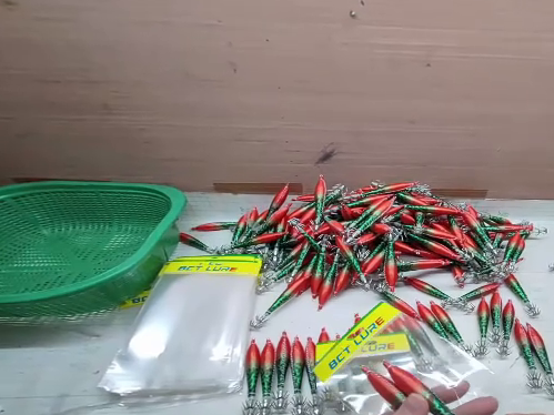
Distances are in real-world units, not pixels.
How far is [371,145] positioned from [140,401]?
0.445 m

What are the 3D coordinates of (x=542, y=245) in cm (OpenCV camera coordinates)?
(38.5, 6.1, 43.5)

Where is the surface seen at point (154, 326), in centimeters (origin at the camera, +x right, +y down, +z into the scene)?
(-12.2, 16.1, 38.1)

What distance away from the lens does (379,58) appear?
406 mm

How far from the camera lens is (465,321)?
1.074 ft

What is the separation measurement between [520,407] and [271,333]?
0.274 m

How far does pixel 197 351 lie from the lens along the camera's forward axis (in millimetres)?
355

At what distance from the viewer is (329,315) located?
1.255ft

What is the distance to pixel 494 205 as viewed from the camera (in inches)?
19.53

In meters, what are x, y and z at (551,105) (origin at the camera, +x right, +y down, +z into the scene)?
(0.319, -0.167, 0.390)

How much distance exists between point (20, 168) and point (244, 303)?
39.7 cm

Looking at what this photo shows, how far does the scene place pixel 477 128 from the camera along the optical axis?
0.429 metres

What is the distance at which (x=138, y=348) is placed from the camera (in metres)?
0.366

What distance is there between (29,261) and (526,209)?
2.370ft

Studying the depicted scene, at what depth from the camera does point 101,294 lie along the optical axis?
16.72 inches

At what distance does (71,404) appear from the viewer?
345mm
